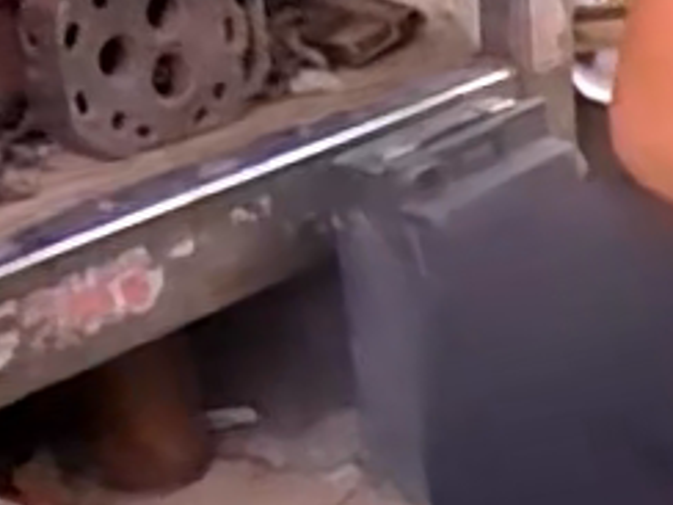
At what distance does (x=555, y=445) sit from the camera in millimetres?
599

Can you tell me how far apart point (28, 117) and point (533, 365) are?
75.3 centimetres

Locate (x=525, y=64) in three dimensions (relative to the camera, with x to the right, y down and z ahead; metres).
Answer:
(0.175, -0.173, 1.469)

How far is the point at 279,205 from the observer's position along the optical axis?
1270mm

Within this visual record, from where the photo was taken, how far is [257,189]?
1.253 metres

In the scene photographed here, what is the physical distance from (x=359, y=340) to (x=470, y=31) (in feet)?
1.137

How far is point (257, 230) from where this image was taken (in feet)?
4.132

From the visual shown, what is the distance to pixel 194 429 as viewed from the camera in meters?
1.415

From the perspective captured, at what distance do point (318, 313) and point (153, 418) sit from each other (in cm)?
17.4

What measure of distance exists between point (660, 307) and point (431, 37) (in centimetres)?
86.9

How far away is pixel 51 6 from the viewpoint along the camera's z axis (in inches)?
47.73

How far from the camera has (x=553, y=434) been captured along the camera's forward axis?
60.3 cm

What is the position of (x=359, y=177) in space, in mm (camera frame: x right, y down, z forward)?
(19, -58, 1255)

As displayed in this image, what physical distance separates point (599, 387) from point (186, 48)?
0.756 metres

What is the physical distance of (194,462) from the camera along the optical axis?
55.53 inches

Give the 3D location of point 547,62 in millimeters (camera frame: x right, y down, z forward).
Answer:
(195, -176, 1466)

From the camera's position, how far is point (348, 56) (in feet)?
4.791

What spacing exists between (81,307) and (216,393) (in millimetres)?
274
